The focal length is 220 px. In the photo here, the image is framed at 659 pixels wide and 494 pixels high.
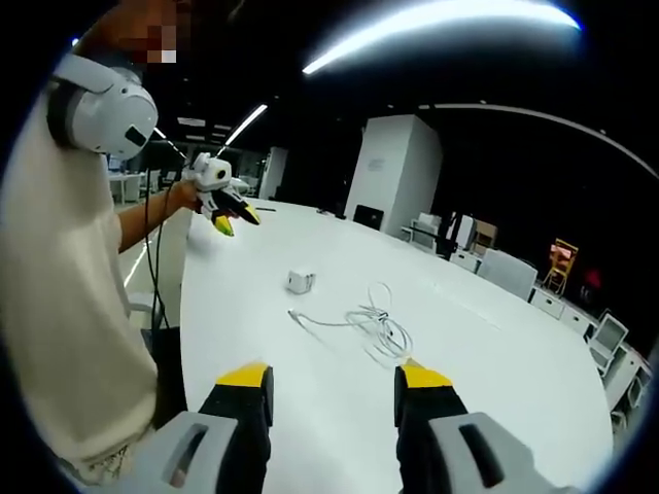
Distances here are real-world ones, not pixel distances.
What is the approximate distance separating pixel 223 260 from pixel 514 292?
162.2 cm

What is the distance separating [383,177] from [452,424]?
313.7 centimetres

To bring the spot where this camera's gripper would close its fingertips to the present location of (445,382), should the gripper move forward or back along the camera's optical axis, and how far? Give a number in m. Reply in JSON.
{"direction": "back", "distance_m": 0.049}

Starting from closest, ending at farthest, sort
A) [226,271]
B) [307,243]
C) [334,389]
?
1. [334,389]
2. [226,271]
3. [307,243]

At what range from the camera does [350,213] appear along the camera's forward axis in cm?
332.5

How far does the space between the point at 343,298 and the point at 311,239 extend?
1.356 ft

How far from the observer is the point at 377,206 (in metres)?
2.961

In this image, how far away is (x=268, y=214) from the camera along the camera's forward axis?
1.050 m

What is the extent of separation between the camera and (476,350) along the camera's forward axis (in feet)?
0.955

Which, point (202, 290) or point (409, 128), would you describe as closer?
point (202, 290)

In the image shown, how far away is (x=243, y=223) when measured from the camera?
2.458ft

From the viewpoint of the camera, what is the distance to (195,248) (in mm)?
411

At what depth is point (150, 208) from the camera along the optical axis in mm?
334

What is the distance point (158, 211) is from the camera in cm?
35.2

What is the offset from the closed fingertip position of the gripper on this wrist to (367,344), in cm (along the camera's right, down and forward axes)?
(3.5, 5.5, 14.0)

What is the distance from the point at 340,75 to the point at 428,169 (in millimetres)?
1940

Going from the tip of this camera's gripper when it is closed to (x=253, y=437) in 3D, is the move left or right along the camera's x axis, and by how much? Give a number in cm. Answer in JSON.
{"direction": "left", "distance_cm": 3.8}

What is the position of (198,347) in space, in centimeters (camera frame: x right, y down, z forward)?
(-13.6, 8.9, 17.9)

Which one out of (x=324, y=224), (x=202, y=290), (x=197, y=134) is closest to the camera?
(x=202, y=290)

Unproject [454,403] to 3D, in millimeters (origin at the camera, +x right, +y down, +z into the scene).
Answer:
(48, 56, 61)

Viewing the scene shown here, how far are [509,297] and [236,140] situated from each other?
5994 millimetres

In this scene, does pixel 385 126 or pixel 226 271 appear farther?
pixel 385 126

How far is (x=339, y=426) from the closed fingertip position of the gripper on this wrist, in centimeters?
8.4

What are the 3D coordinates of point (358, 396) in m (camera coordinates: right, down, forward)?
(0.026, 0.132, 0.180)

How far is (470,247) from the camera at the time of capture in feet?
7.328

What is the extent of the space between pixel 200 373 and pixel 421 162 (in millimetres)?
3373

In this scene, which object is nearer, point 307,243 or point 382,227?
point 307,243
